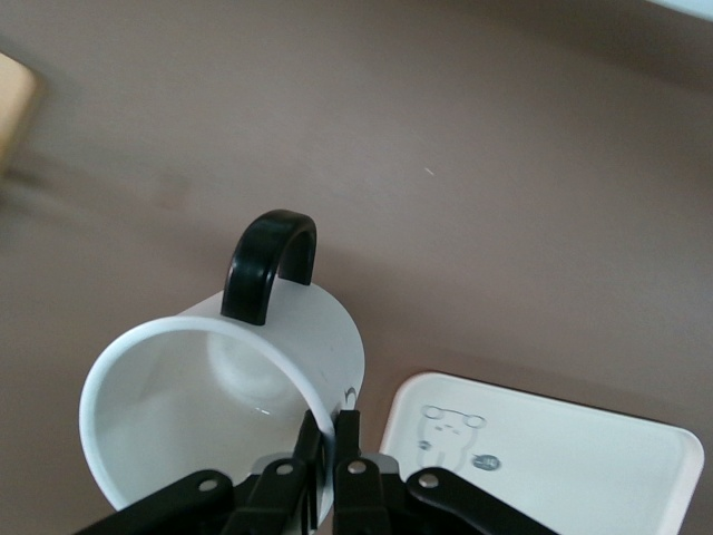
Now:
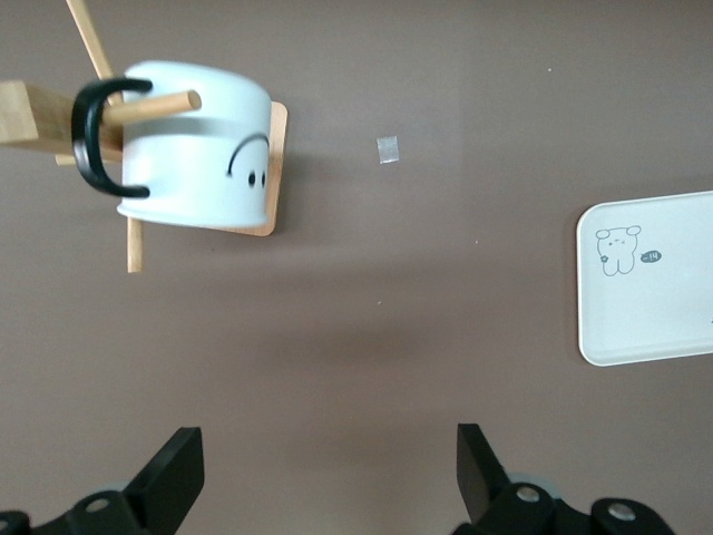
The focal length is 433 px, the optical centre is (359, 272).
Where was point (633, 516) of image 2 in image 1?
on the gripper
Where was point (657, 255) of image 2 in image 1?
[495, 464]
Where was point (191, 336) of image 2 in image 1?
out of view
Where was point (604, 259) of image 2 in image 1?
[423, 445]
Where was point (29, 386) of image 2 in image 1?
out of view
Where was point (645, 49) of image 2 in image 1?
[563, 195]
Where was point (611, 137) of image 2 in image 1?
[484, 290]
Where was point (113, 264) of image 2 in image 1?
out of view
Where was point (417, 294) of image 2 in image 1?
hidden
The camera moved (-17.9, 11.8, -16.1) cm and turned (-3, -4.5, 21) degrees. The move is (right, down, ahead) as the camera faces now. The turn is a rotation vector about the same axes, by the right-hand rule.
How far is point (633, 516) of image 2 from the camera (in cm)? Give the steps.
In image 1: it moves with the camera, so can't triangulate
Estimated depth ~ 9.2 cm
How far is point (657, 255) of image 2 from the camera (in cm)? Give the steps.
In image 1: (495, 464)
Lens distortion: small
Without the rotation = (495, 464) rotated by (3, 4.5, -21) degrees = (587, 376)
Disparity in y = 376 - 255 = 121 px
Pixels from centre = 376 - 272 = 104 px
Depth = (focal length * move down - pixels from centre * move ahead) / disparity = (433 * 11.8 - 104 * (-16.1)) / 121 = (5109.4 - (-1674.4)) / 121 = 6783.8 / 121 = 56.1 cm
